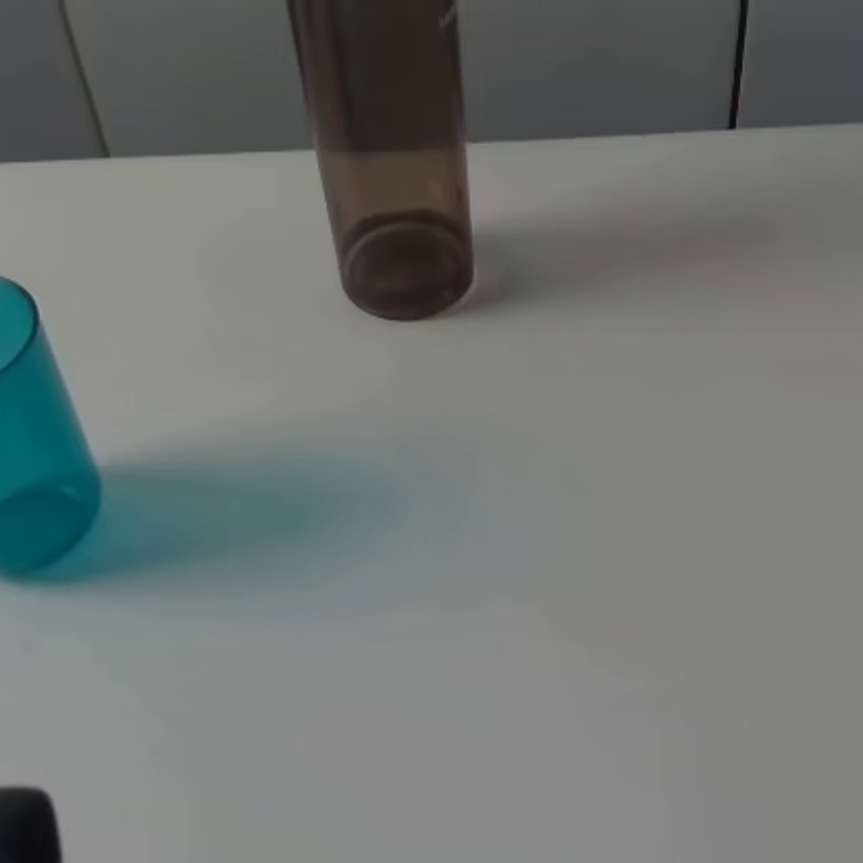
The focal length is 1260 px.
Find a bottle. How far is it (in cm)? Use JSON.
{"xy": [379, 61], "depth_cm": 47.6}
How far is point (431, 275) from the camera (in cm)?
56.4
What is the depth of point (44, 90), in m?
0.79
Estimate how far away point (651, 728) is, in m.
0.43
